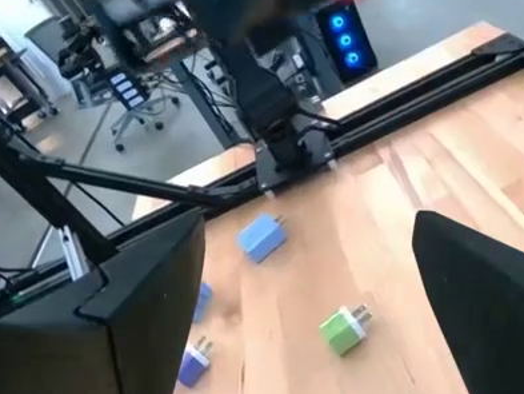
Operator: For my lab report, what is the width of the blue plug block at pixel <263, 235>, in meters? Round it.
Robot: 0.06 m
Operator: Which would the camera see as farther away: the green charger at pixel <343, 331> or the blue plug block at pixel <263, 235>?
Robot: the blue plug block
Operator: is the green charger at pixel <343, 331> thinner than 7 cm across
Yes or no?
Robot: yes
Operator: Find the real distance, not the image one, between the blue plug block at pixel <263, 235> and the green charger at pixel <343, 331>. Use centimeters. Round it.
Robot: 19 cm
